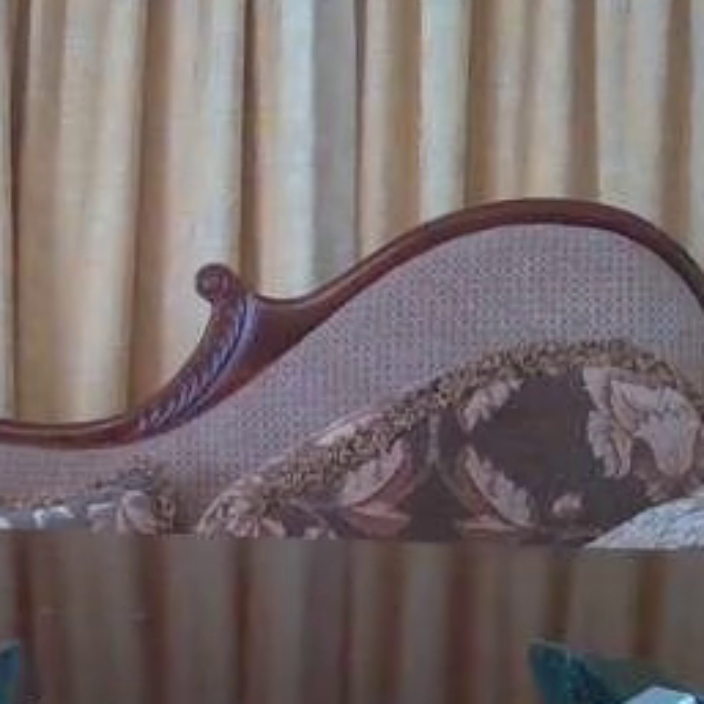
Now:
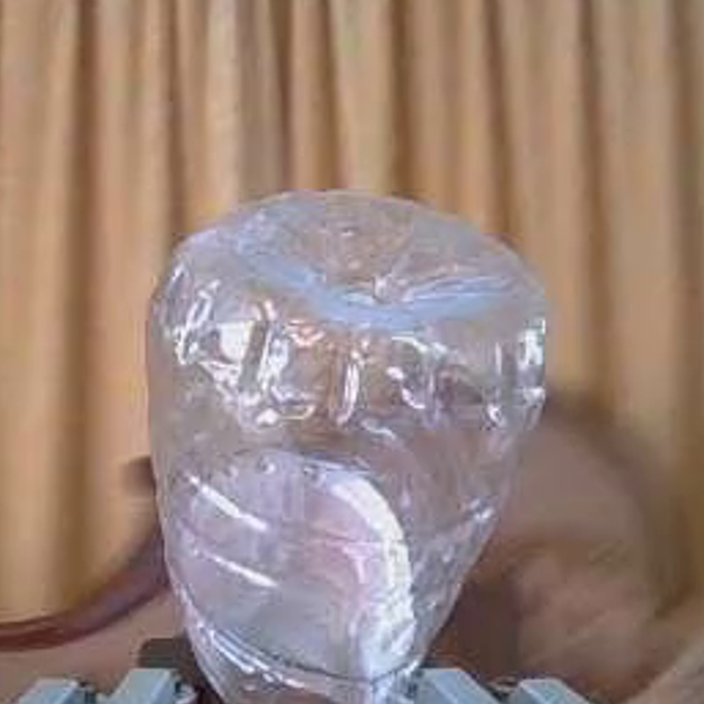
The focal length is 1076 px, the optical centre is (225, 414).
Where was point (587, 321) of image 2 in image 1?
[658, 161]
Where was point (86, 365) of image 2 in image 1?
[153, 190]
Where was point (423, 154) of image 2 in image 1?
out of view
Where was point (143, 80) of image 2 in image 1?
out of view
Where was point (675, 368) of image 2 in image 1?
out of view
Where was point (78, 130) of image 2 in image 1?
out of view
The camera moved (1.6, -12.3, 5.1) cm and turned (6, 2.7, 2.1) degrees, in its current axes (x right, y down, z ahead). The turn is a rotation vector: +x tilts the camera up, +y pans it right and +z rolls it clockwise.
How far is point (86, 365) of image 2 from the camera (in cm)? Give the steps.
Match in image 1: (153, 190)
Lens distortion: small
With the camera's turn undone = (153, 190) rotated by (-6, -2.7, -2.1) degrees = (97, 308)
Shift in y = 308 - 365 = -57 px
Pixels from centre = 308 - 414 = -106 px
Depth = (focal length · move down - pixels from centre · move ahead) / shift = (1076 · (-12.3) - (-106) · 5.1) / (-57) = (-13234.8 - (-540.6)) / (-57) = -12694.2 / (-57) = 222.7 cm
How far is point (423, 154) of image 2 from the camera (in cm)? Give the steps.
Match in image 1: out of view, so can't triangulate
Depth by eye ≈ 222.6 cm
